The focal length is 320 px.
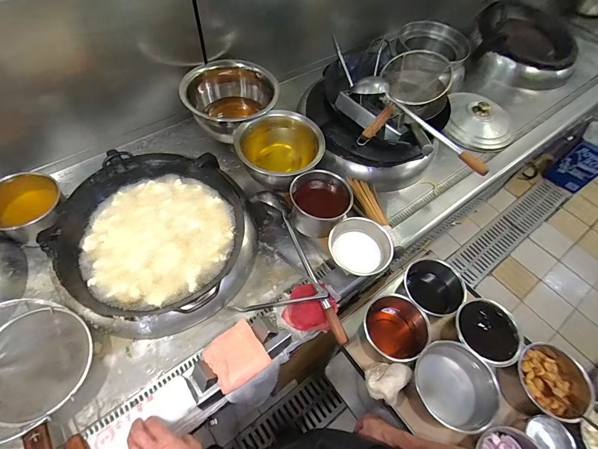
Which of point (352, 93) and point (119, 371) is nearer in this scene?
point (119, 371)

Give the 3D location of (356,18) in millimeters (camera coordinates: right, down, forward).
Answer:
(265, -953, 1468)

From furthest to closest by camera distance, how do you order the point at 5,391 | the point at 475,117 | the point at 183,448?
the point at 475,117 > the point at 5,391 > the point at 183,448

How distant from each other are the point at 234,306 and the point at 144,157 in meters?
0.490

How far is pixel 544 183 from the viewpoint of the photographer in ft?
6.861

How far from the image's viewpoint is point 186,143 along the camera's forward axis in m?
1.165

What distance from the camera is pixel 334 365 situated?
1.254 m

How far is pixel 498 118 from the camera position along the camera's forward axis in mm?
1264

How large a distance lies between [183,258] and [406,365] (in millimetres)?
584

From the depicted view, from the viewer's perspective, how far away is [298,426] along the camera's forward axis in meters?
1.328

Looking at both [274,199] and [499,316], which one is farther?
[274,199]

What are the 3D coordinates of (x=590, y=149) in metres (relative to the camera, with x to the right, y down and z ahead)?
(1.719, -0.442, 1.865)

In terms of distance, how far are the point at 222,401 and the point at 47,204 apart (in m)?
0.769

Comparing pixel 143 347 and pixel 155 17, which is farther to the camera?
pixel 155 17

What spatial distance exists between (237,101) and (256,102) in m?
0.066

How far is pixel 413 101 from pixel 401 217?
0.413 metres

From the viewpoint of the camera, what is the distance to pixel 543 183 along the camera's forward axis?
2.085 meters

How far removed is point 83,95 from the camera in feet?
3.515

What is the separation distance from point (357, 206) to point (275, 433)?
1.020m

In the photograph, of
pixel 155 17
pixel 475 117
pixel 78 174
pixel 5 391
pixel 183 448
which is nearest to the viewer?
pixel 183 448

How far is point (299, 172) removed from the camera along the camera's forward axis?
92.2 cm

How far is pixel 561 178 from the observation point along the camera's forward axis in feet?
6.761

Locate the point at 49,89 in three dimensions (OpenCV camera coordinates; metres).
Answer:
(-0.801, -0.432, 1.016)
